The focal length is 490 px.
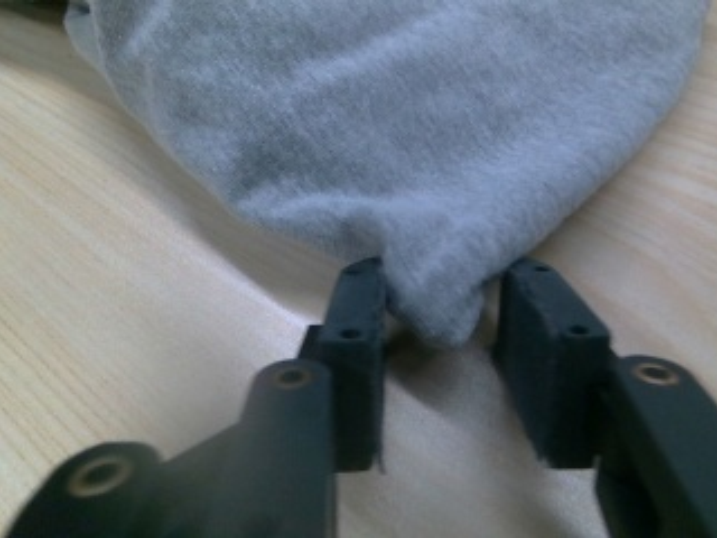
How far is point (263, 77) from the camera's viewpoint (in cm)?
10.8

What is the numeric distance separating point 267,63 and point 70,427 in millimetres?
90

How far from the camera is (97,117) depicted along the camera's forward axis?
164 mm

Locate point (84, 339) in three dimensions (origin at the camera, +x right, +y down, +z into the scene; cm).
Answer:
(-6.5, 1.7, 12.1)

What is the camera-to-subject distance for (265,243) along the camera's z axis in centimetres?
12.3

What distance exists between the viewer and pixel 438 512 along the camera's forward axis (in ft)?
0.304

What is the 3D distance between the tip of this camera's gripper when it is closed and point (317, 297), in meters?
0.028

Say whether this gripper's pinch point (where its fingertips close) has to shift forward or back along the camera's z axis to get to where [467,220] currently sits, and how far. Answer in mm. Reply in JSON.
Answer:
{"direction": "back", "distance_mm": 18}

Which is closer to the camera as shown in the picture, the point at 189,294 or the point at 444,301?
the point at 444,301

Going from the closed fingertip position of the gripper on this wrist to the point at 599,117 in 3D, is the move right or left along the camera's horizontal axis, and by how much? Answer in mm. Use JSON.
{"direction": "right", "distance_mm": 40}

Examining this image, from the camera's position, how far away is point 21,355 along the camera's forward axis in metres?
0.121

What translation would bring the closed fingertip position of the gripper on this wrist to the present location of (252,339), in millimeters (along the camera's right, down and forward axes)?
(-43, 10, 5)

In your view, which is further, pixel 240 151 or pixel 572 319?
pixel 240 151

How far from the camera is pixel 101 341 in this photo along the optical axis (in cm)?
12.0

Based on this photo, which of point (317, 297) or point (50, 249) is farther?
point (50, 249)

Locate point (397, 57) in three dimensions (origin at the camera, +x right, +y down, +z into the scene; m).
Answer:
(0.009, -0.049, 0.113)

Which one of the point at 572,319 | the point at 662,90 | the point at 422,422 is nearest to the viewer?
the point at 572,319

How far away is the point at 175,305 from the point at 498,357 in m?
0.078

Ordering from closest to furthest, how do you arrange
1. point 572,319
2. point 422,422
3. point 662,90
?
point 572,319 < point 422,422 < point 662,90

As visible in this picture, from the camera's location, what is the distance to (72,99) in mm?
170

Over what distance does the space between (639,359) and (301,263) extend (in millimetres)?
74

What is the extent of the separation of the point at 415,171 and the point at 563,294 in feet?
0.149

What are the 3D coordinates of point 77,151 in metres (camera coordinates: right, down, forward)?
(-0.086, -0.036, 0.157)

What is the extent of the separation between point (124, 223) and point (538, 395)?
0.118m

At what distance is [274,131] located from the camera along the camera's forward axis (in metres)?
0.105

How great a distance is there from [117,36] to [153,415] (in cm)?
9.3

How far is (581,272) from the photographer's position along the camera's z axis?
4.58 inches
